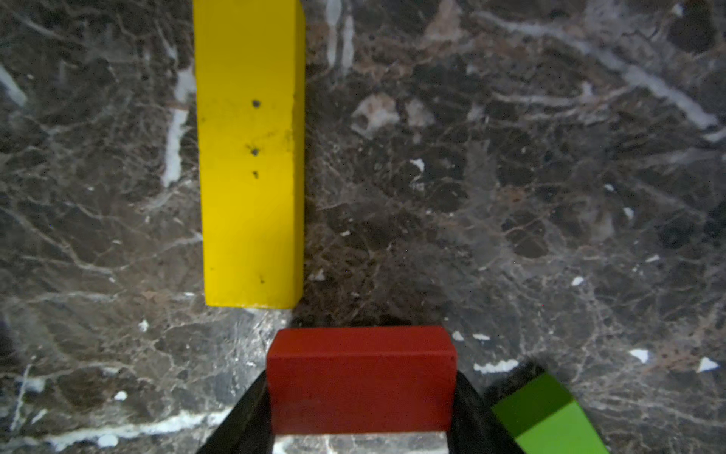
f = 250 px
What is the true length of the short red-orange painted block at 351,380, not its size in pixels? Reply in plain English.
The length of the short red-orange painted block at 351,380 is about 0.059 m.
